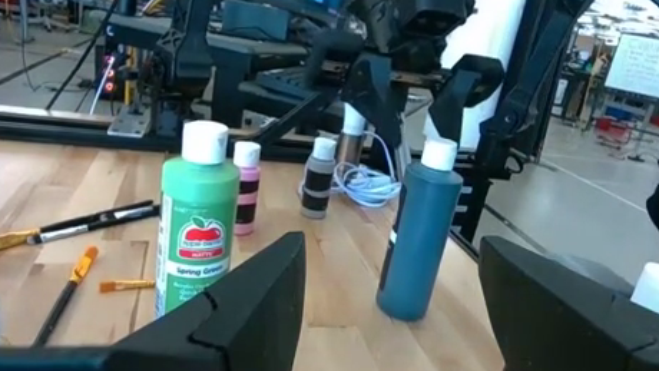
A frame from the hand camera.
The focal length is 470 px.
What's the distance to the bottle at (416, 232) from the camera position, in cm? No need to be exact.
38

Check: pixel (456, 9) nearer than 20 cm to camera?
no

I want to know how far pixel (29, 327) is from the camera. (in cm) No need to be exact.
34

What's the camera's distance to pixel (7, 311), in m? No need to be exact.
0.35

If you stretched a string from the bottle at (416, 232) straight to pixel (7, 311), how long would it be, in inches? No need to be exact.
12

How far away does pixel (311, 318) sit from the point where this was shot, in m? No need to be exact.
0.40

